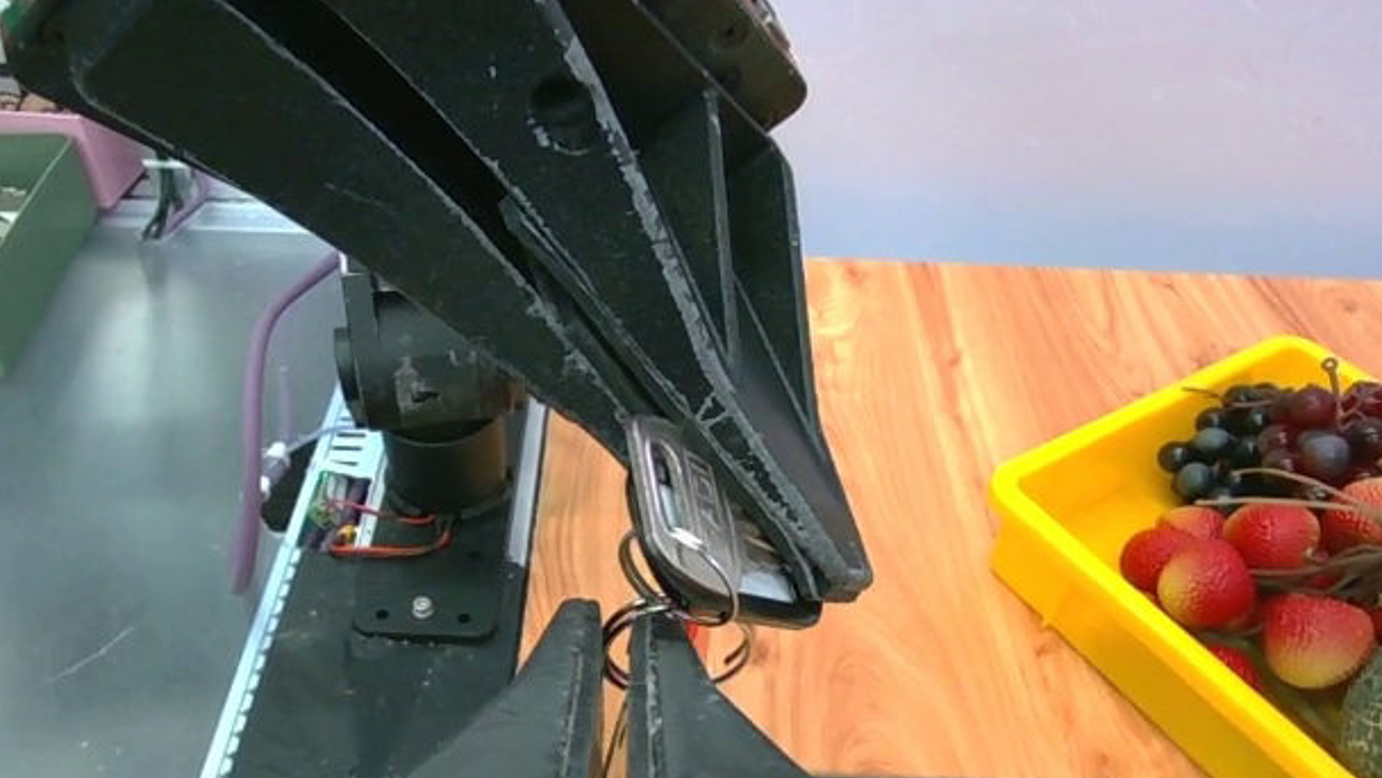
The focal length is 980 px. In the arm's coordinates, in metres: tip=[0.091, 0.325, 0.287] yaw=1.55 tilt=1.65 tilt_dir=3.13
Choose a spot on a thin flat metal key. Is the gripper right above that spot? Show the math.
Thin flat metal key: pixel (687, 522)
Going straight down, the gripper lands: below the image
Offset right in the image ~ 0.014 m
Offset up in the image ~ -0.004 m
Image right, in the arm's axes = (cos(yaw), sin(yaw)) = (cos(1.55), sin(1.55)) = (0.021, 1.000)
Image up, in the arm's axes = (-sin(yaw), cos(yaw)) = (-1.000, 0.021)
Move = offset right * image right + offset up * image up = 0.014 * (0.021, 1.000) + (-0.004) * (-1.000, 0.021) = (0.004, 0.014) m
New position = tip + move = (0.091, 0.325) + (0.004, 0.014) = (0.095, 0.339) m
Distance to move = sqrt(0.004**2 + 0.014**2) = 0.015 m
Lined up (within 0.02 m)? 0.015 < 0.02, so yes
